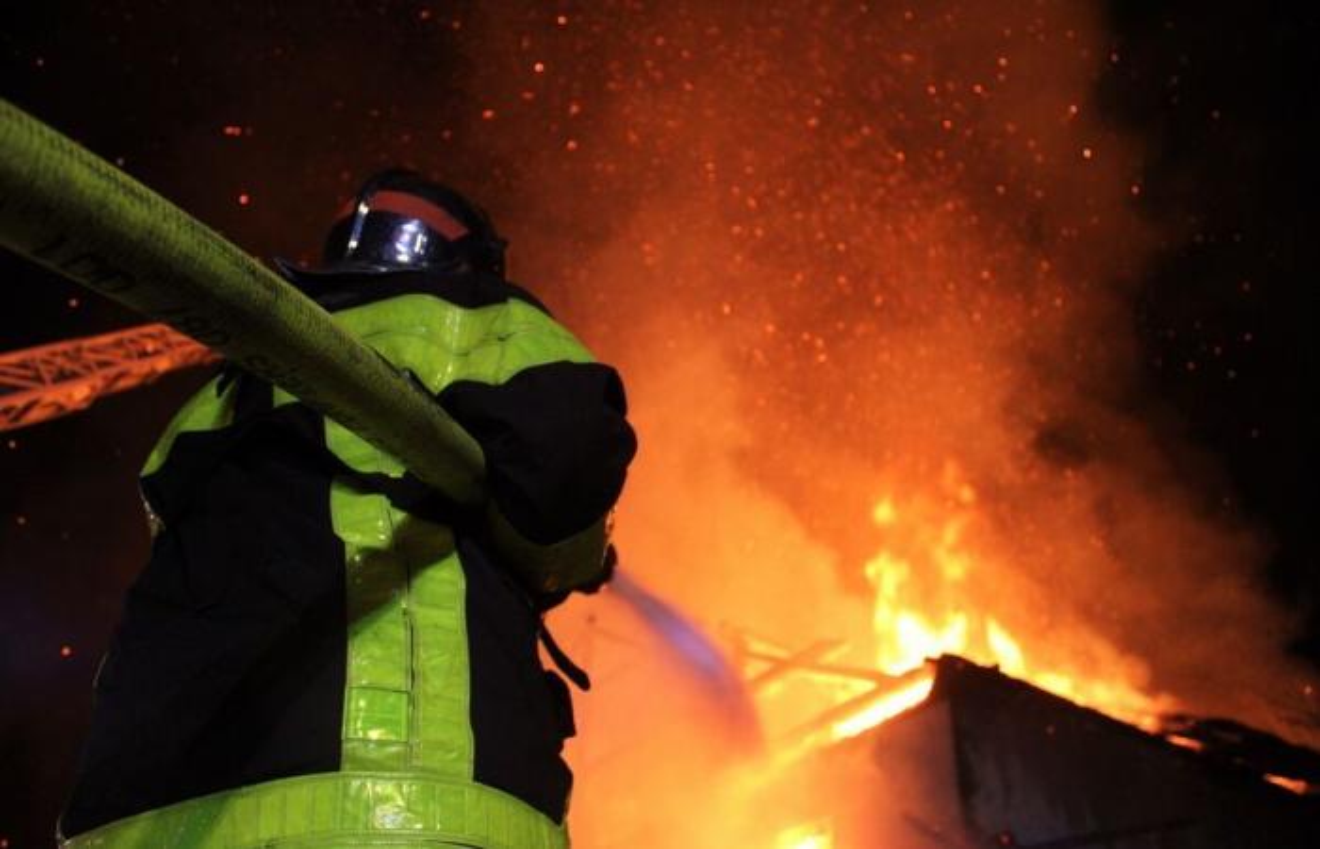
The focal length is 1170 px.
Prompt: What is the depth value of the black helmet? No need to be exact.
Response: I'd say 66 in.

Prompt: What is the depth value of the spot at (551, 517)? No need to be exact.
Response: I'd say 48 in.

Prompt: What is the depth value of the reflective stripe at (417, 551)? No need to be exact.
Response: I'd say 46 in.

